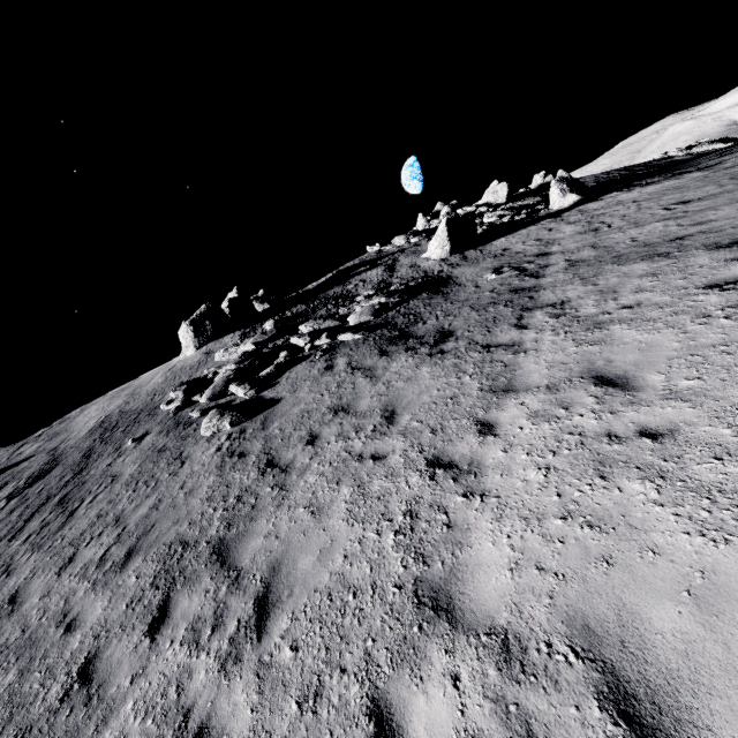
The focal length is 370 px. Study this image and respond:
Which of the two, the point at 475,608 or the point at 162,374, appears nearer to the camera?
the point at 475,608

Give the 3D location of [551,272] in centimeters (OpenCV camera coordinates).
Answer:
(603, -317, 1216)

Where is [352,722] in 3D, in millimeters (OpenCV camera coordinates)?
(-147, 3117, 3254)

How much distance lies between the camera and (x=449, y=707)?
300cm

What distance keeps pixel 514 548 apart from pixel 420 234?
1048 inches

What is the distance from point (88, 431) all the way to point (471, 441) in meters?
17.0

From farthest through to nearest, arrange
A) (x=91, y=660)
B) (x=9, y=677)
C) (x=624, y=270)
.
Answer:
(x=624, y=270) → (x=9, y=677) → (x=91, y=660)

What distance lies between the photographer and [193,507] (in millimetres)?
7945

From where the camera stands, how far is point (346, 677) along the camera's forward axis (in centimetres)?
361

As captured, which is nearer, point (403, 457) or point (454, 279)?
point (403, 457)

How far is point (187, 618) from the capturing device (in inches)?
210

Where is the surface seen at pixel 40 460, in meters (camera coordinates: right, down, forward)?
(-13.42, 3.75, 15.09)

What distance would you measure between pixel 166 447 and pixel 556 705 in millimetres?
11891

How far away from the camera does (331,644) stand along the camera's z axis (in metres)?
3.99

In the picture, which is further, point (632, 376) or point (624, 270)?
point (624, 270)

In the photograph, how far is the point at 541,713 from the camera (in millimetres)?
2658

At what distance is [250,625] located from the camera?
4711mm

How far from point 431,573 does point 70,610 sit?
6724 millimetres

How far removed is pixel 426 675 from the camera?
331 centimetres

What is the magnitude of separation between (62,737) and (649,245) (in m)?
15.0

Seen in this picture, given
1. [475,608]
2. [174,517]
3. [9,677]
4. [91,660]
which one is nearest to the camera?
[475,608]

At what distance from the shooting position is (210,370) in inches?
659

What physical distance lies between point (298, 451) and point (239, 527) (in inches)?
80.9
